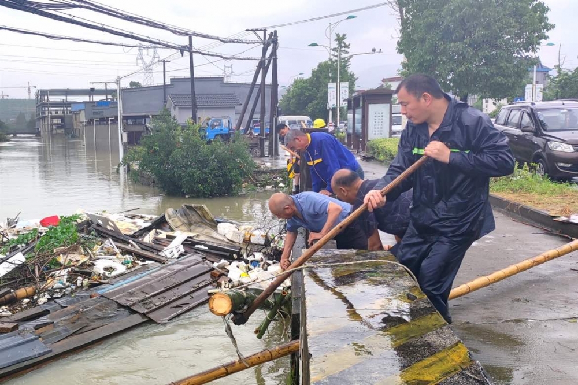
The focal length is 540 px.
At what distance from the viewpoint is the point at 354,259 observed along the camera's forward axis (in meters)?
3.50

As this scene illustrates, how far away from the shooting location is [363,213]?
460 centimetres

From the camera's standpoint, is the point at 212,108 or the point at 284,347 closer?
the point at 284,347

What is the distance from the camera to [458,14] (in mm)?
16984

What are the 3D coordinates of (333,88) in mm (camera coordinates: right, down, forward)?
(2798, -6602, 34188)

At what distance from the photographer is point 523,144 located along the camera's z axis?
39.7 feet

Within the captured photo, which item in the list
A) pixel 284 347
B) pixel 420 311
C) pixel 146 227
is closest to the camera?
pixel 420 311

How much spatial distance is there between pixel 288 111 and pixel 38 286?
50.7m

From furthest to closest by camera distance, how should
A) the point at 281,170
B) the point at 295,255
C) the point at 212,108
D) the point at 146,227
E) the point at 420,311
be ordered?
1. the point at 212,108
2. the point at 281,170
3. the point at 146,227
4. the point at 295,255
5. the point at 420,311

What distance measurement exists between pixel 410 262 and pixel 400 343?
152 cm

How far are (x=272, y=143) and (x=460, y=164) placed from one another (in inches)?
896

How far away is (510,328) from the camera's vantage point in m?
4.09

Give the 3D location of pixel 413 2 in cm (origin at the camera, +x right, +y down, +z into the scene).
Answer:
(425, -650, 1845)

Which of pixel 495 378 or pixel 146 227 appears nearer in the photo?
pixel 495 378

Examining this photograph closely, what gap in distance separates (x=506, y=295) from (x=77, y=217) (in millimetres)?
7094

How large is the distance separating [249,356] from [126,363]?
2586mm

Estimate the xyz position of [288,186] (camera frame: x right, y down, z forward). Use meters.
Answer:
(-0.03, -0.18, 15.77)

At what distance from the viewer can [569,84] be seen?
2444cm

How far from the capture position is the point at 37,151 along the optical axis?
38.6m

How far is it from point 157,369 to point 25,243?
173 inches

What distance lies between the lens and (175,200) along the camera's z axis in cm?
1614

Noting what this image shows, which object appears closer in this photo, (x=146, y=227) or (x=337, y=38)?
(x=146, y=227)

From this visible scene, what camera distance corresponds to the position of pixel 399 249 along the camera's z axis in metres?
3.87
